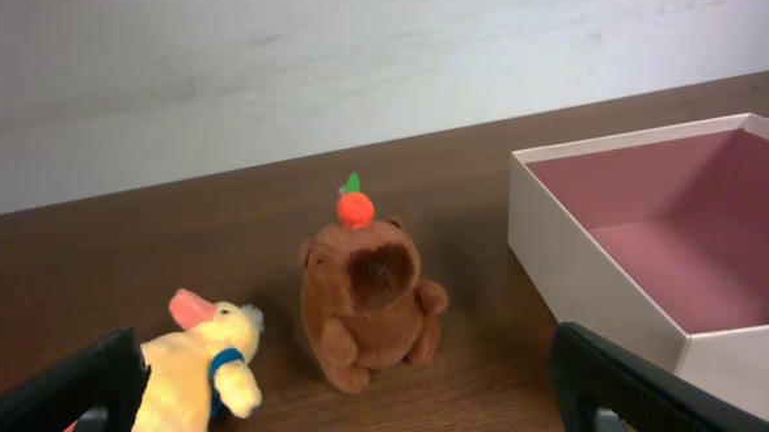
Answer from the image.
Input: Work out how the tool tip must move in its own frame to touch the yellow duck plush.
Output: Travel 0.091 m to the left, 0.134 m down and 0.127 m forward.
Input: which way to nudge the arm for the box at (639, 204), left or right
Output: I'd say right.
